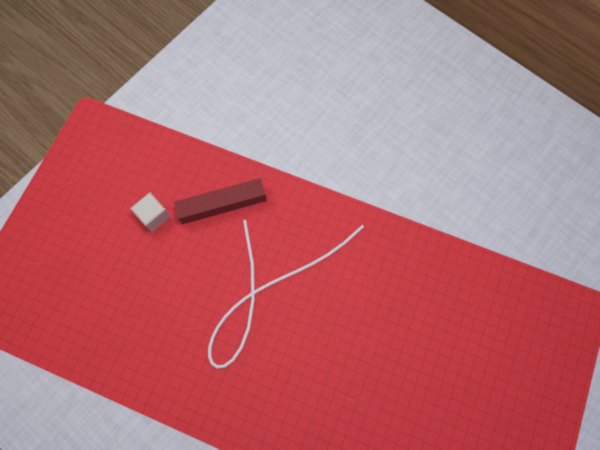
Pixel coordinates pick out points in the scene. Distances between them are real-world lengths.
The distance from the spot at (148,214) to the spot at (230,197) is 0.092 meters.
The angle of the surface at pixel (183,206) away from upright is 90°.
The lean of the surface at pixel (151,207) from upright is 90°.
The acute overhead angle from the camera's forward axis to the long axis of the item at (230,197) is 75°.
